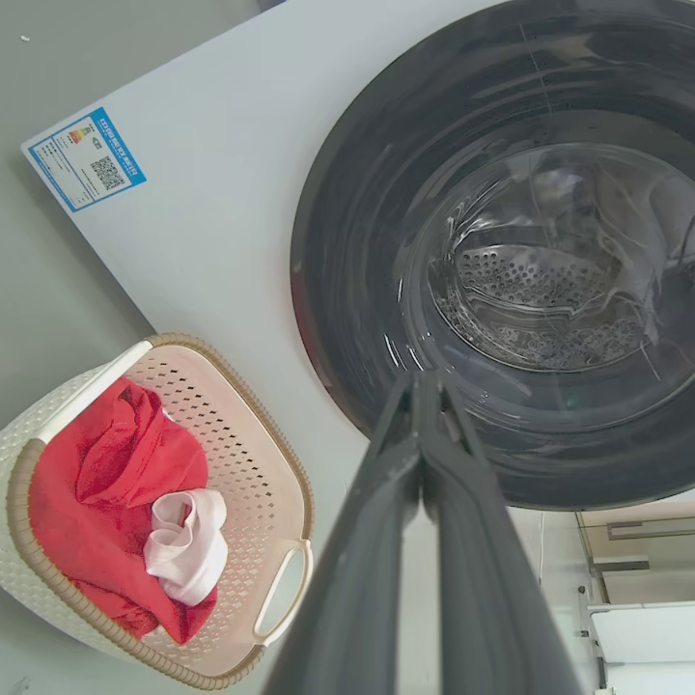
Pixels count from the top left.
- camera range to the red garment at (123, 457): 0.45 m
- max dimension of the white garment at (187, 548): 0.11 m
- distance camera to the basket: 0.48 m
